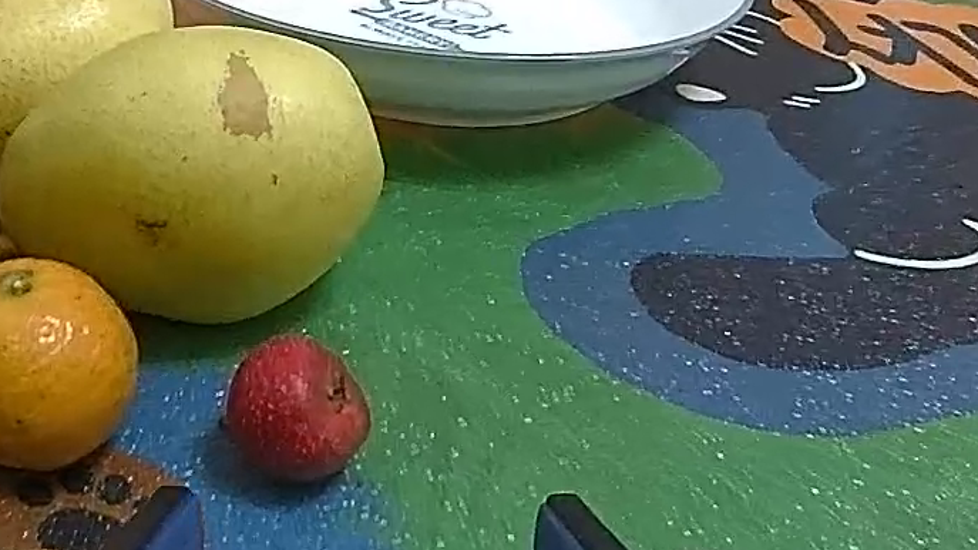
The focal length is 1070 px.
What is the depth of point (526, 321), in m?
0.237
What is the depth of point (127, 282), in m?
0.204
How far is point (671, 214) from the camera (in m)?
0.278
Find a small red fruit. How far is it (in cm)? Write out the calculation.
Pixel: (293, 412)
Endpoints: (243, 359), (347, 462)
Size in pixels = sqrt((347 - 243)^2 + (462 - 359)^2) = 146 px
True size: about 2.6 cm
Depth = focal length * true size / size in pixels = 1070 * 2.6 / 146 = 19.1 cm
